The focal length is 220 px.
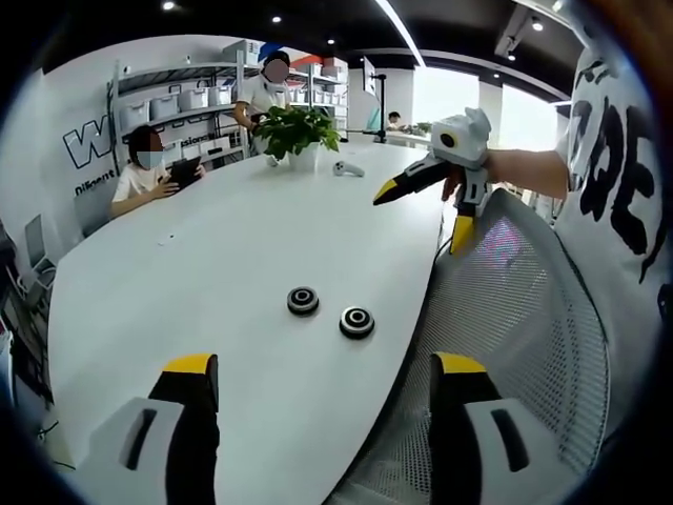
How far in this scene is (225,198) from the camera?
2.250 feet

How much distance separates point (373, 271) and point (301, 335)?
167 mm

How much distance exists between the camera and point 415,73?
3.666 metres

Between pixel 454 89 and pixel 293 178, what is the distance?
5.262 metres

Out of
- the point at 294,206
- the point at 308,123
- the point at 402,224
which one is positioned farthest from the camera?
the point at 308,123

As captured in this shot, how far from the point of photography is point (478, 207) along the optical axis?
0.240m

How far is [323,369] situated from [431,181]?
294 millimetres

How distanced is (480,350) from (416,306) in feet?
0.425

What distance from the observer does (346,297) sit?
12.85 inches

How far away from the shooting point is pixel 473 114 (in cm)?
20.0

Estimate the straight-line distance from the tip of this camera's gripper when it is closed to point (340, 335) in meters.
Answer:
0.163

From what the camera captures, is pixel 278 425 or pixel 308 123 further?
pixel 308 123

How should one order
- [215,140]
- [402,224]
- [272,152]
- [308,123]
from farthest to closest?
[215,140] → [272,152] → [308,123] → [402,224]

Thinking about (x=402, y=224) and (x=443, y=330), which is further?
(x=402, y=224)

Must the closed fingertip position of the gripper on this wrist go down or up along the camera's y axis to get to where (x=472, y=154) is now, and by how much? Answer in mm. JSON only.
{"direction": "up", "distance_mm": 187}

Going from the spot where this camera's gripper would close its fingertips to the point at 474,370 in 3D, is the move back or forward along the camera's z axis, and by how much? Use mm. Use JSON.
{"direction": "back", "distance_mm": 36}

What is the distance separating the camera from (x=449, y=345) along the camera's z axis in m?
0.235

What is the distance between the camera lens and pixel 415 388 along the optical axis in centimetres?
21.0

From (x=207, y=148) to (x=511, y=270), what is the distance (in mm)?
2838

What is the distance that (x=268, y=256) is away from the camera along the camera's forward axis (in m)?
0.411

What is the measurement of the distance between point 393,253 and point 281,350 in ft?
0.899

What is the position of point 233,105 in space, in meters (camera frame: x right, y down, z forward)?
(-1.121, -1.699, 1.929)

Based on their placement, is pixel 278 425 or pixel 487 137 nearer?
pixel 278 425

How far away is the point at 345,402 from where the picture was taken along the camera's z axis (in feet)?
0.654

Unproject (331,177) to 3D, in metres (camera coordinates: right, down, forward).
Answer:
(-0.004, -0.302, 0.825)

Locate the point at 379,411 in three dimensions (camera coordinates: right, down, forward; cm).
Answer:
(4.9, 16.4, 18.9)

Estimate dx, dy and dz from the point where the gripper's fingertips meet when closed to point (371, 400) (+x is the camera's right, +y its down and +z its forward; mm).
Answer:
(38, 97, 85)
